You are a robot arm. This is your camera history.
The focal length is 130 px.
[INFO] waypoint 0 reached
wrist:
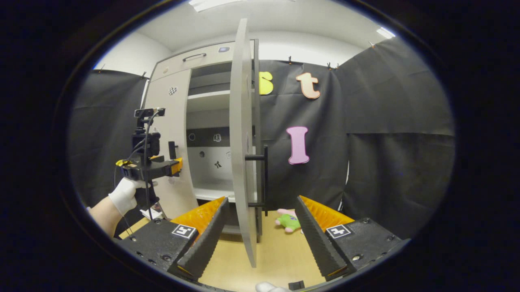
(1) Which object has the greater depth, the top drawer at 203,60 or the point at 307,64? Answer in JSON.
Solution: {"estimate": "point at 307,64"}
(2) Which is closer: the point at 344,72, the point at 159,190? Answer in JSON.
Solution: {"estimate": "point at 159,190"}
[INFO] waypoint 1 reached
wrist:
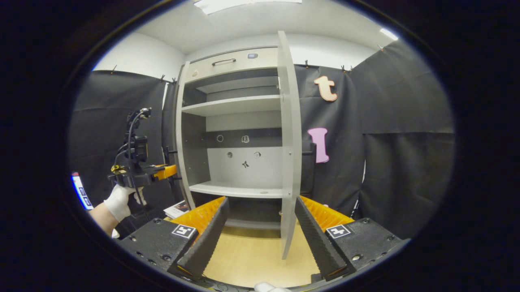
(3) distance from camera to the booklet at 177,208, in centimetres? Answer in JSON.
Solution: {"estimate_cm": 65.9}
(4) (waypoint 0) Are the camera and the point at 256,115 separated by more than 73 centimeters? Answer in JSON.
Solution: {"estimate": false}
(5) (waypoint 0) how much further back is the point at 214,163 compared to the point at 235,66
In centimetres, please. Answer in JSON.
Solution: {"estimate_cm": 62.5}
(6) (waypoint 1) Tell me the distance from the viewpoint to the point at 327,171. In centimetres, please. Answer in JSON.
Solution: {"estimate_cm": 99.7}
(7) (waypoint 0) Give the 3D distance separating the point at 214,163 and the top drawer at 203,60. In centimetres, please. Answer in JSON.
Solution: {"estimate_cm": 65.2}
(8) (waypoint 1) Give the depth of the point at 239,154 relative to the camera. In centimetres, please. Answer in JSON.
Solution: {"estimate_cm": 84.8}
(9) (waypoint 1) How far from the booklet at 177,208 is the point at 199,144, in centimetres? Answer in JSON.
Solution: {"estimate_cm": 54.1}
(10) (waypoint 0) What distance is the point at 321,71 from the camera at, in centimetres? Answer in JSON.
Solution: {"estimate_cm": 91.6}
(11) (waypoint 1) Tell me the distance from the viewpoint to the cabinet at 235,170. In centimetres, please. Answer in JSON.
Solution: {"estimate_cm": 86.4}
